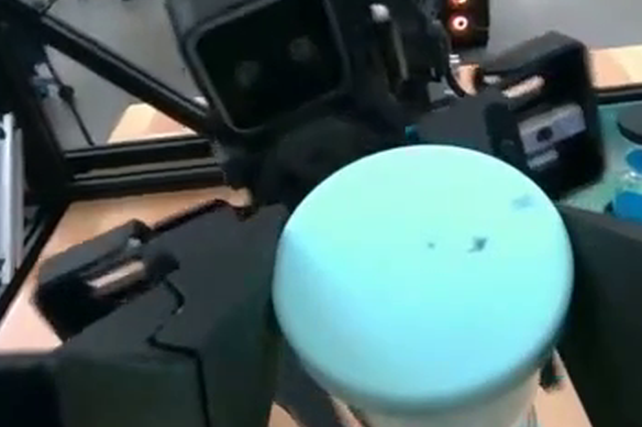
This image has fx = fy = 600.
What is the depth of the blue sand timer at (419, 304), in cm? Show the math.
Real size ≈ 4.0 cm
Edges: (274, 304), (567, 304)
Apparent size = 567 − 274 = 293 px
Distance from the camera = focal length × real size ÷ apparent size = 600 × 4.0 ÷ 293 = 8.2 cm
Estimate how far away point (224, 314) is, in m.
0.067
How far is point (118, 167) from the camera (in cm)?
62.8
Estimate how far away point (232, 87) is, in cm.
18.4
